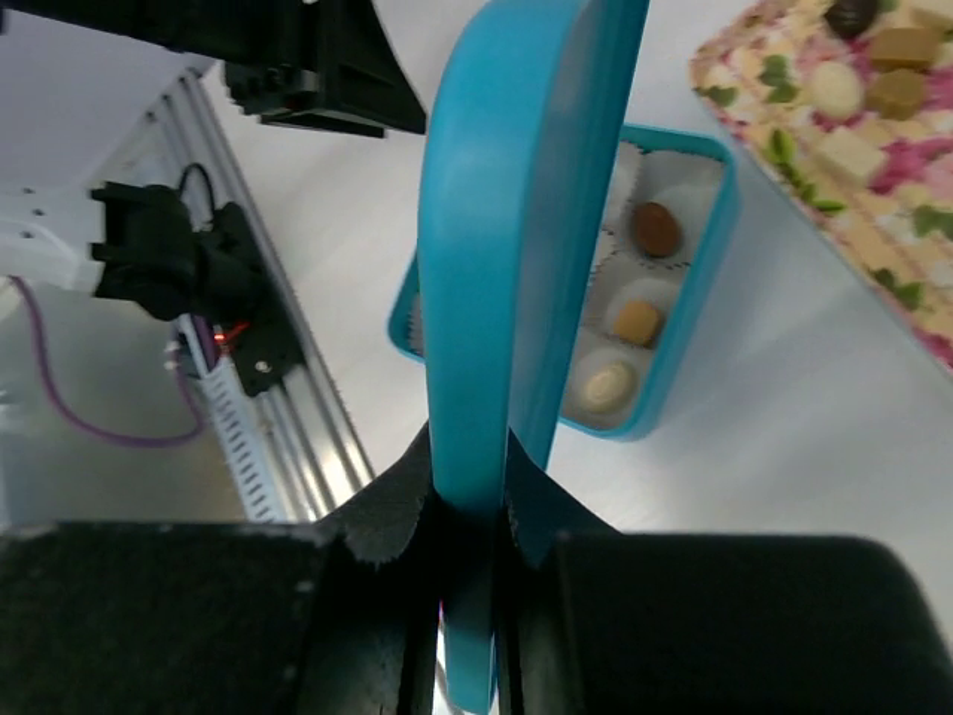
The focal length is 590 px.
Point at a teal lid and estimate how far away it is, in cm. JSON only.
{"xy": [527, 118], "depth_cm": 6.0}
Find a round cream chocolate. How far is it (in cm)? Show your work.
Position in the image: (606, 391)
Edges: (585, 408), (633, 370)
Span in pixels = √((633 - 585)² + (408 - 370)²) = 61 px
Physical span ≈ 3.8 cm
Depth = focal length × physical span / span in pixels = 590 × 3.8 / 61 = 36.8 cm
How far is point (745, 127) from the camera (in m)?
0.371
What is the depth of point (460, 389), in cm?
7.4
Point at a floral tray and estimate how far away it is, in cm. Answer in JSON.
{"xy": [891, 227], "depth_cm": 32.5}
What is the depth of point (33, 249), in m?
0.378
